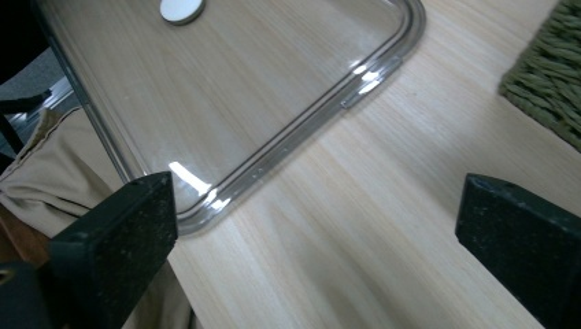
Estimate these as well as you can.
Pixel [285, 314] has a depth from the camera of 14cm.
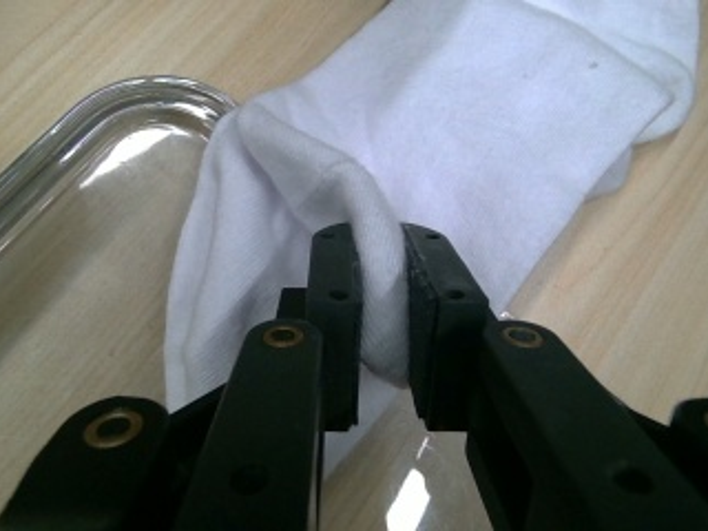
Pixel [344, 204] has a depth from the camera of 10cm.
